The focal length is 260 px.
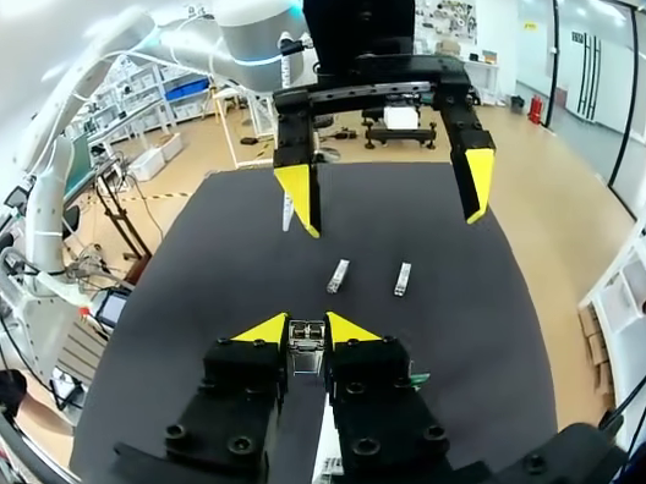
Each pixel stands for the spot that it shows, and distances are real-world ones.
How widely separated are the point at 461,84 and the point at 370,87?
2.44 inches

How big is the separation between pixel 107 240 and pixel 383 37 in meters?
2.600

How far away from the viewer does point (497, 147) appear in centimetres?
214.6

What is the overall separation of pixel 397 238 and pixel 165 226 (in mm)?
1931

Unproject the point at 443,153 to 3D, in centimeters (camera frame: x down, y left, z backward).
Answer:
(-81.5, -114.4, -214.2)

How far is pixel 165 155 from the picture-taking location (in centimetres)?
259.4

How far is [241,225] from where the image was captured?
0.484 metres

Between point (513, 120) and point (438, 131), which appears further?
point (513, 120)

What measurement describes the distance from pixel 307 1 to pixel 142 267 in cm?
172.2

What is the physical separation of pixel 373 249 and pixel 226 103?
13.837 ft

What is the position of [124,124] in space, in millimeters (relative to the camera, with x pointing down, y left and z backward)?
(-1250, 2185, -1983)

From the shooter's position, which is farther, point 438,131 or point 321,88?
point 438,131

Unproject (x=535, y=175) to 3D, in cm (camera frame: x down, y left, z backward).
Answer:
(-57.6, -201.9, -176.7)

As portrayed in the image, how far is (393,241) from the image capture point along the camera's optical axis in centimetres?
42.0

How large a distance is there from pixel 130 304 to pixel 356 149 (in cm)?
229.6

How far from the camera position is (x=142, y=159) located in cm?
238.0

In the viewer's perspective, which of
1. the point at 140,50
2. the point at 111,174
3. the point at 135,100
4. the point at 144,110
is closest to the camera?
the point at 140,50

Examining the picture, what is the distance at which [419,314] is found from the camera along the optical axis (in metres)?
0.323

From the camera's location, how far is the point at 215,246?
45.0 centimetres

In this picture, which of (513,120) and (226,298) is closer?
(226,298)

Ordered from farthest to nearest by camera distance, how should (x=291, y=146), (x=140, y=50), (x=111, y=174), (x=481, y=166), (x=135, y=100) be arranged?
1. (x=135, y=100)
2. (x=111, y=174)
3. (x=140, y=50)
4. (x=291, y=146)
5. (x=481, y=166)

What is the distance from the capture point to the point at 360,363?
0.083 metres

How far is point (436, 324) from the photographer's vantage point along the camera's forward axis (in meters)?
0.309
